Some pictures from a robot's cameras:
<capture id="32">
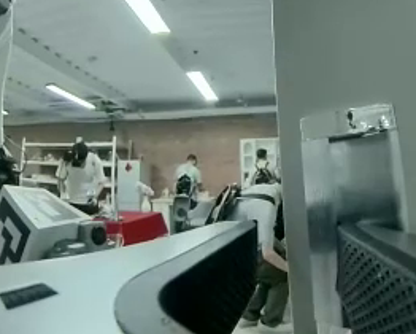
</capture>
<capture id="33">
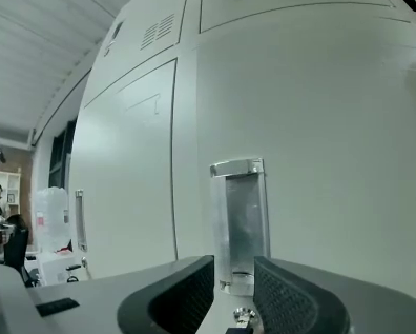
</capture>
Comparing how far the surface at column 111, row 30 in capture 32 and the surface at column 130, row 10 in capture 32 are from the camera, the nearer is the surface at column 130, row 10 in capture 32.
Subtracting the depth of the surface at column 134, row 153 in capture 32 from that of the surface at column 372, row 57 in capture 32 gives -18.1 feet.
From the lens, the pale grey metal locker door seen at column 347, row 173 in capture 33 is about 0.3 feet away.
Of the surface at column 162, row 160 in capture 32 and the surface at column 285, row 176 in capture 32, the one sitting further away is the surface at column 162, row 160 in capture 32.
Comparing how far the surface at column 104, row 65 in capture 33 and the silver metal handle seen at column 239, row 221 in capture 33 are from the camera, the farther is the surface at column 104, row 65 in capture 33.
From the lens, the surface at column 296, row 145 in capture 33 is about 0.3 feet away.
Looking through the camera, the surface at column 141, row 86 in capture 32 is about 15.2 feet away.
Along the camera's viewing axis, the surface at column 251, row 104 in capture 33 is 0.4 feet out.
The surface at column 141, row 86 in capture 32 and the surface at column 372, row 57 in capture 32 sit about 16.3 feet from each other.
